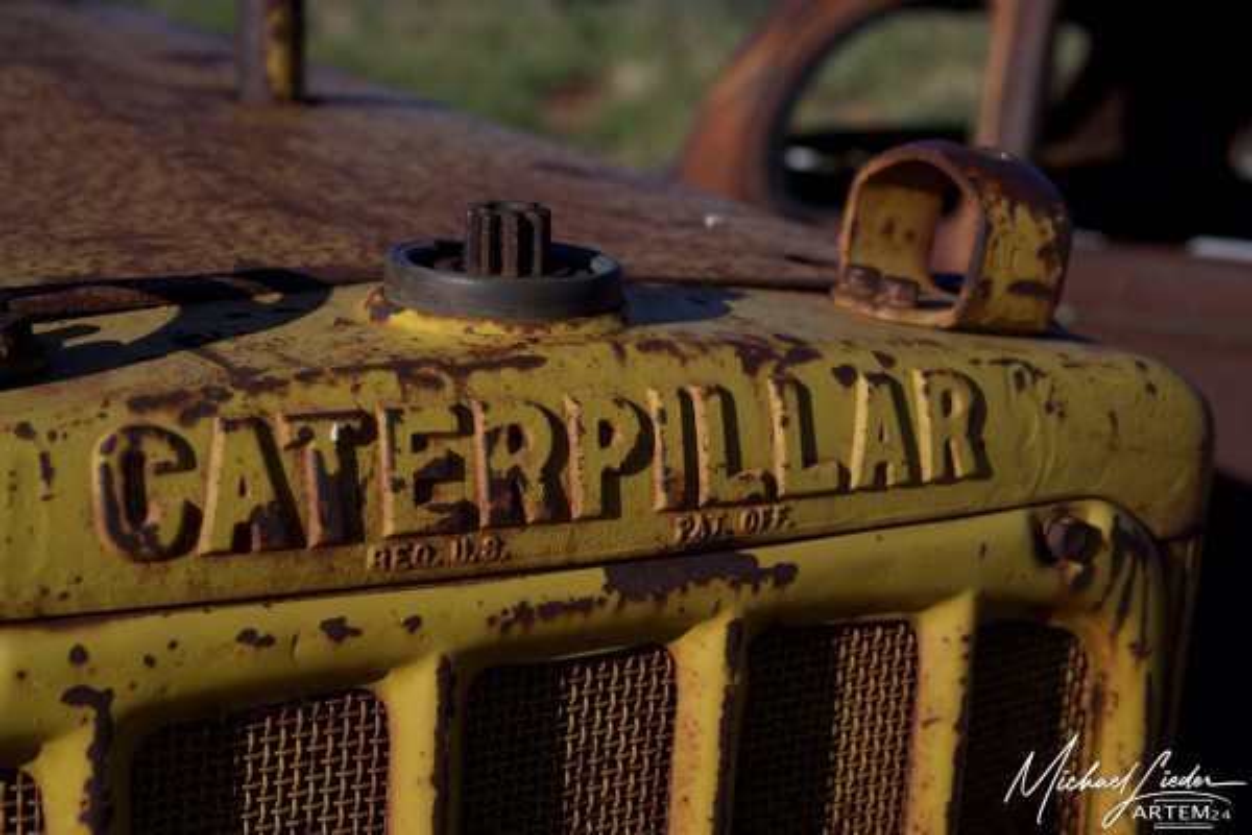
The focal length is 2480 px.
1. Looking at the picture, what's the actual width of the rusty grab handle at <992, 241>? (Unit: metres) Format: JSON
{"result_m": 0.090}
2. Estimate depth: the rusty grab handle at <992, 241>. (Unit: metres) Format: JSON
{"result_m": 0.976}
